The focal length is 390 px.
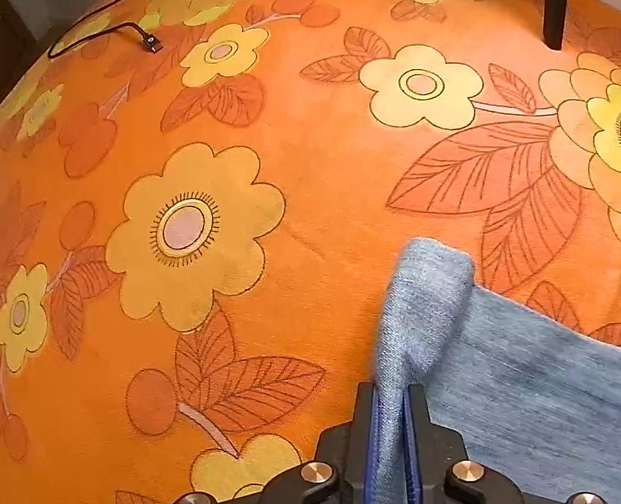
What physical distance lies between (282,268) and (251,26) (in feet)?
0.687

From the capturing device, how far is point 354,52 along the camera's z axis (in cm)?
23.8

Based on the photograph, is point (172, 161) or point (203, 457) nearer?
point (203, 457)

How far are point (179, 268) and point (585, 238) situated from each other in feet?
0.695

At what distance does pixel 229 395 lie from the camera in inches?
6.62

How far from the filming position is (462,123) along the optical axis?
20.1cm

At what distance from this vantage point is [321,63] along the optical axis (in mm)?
239

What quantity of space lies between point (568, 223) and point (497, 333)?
0.084 metres

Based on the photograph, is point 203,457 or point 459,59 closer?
point 203,457

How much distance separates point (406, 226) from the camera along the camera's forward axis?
18.3cm

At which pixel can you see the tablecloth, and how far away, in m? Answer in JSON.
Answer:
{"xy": [256, 163], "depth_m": 0.213}

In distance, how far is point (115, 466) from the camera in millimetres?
165

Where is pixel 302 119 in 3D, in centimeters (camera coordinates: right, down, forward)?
(-0.7, -7.8, 22.1)

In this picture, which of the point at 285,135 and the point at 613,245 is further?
the point at 285,135

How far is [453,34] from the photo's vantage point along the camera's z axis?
0.769ft

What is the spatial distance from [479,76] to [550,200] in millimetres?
97

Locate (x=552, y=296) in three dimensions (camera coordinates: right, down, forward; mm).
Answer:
(113, 19, 156)

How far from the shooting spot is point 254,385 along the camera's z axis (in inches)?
6.61
